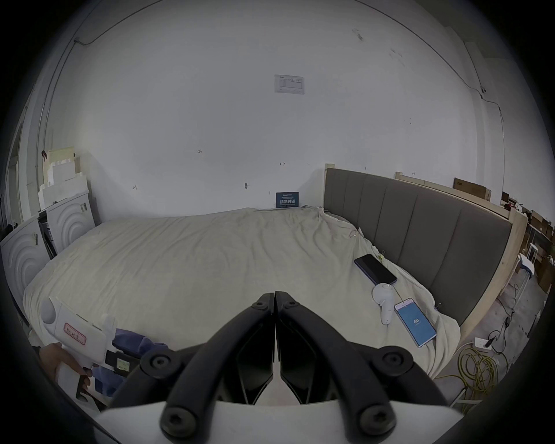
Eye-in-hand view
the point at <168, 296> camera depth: 16 inches.
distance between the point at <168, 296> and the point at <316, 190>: 47 inches.
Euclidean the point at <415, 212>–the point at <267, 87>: 48 inches.
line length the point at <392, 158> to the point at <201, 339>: 72 inches.
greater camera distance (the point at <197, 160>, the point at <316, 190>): The point at <316, 190>.
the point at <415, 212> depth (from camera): 16 inches.
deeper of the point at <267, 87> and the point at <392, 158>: The point at <392, 158>.
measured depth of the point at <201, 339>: 11 inches.
